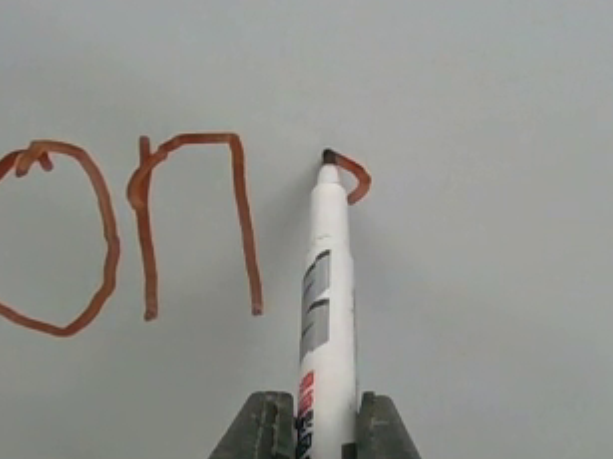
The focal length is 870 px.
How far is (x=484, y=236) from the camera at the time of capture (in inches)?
8.38

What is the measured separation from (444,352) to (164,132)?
92mm

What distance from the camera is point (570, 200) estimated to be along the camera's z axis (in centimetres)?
21.0

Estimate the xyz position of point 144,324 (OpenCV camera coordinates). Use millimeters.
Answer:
(-39, 24, 215)

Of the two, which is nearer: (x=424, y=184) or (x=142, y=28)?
(x=142, y=28)

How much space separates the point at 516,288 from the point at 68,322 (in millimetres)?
112

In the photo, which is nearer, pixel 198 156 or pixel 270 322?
pixel 198 156

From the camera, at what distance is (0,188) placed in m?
0.196

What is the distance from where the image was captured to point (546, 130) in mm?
202

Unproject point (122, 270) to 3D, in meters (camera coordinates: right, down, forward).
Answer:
(-0.043, 0.010, 0.208)

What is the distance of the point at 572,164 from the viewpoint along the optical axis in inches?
8.11

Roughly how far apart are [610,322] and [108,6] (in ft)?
0.484

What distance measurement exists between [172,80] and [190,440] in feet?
0.318

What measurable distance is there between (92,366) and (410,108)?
0.101 metres

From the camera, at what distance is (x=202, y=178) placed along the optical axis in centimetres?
20.0

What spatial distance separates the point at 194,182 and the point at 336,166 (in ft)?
0.106

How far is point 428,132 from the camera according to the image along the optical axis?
0.200 m

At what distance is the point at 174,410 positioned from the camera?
22.7 cm

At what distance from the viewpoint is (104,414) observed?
0.737 feet

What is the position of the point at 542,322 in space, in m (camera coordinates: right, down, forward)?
(0.063, 0.025, 0.226)

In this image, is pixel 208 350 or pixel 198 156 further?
pixel 208 350
